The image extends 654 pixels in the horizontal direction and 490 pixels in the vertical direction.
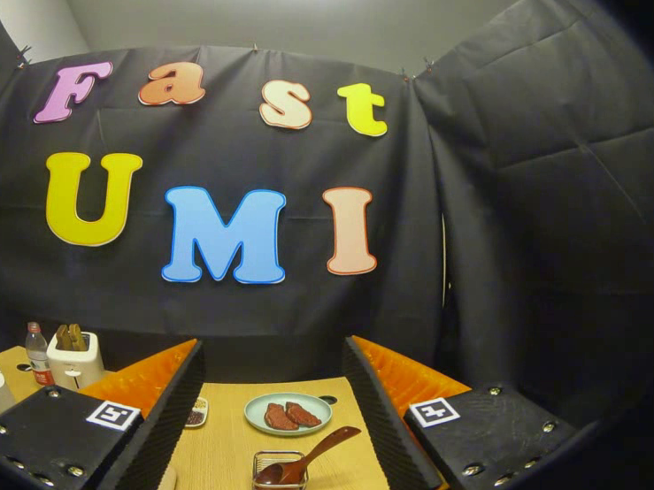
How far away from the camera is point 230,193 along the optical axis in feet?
2.52

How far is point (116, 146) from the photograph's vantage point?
2.101ft

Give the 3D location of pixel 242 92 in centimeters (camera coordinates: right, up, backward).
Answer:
(-26.8, 59.3, -81.5)

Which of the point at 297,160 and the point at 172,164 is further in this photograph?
the point at 297,160

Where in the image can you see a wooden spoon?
[343,436]

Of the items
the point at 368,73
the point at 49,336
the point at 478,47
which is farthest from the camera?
the point at 368,73

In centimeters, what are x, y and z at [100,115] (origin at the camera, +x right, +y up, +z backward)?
(-72.3, 47.8, -61.5)

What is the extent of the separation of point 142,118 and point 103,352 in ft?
2.78

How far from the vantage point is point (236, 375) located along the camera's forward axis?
0.72m

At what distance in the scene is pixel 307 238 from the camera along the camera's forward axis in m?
0.83

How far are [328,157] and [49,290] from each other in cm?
102.0

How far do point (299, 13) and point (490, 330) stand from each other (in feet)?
7.97

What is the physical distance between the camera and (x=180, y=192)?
0.71m

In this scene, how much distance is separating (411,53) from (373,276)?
7.161 ft

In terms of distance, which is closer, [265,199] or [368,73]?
[265,199]

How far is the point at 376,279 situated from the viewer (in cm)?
89.8

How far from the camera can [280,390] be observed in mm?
690

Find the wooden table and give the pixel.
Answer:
[226,465]

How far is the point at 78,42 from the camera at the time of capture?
1101 millimetres
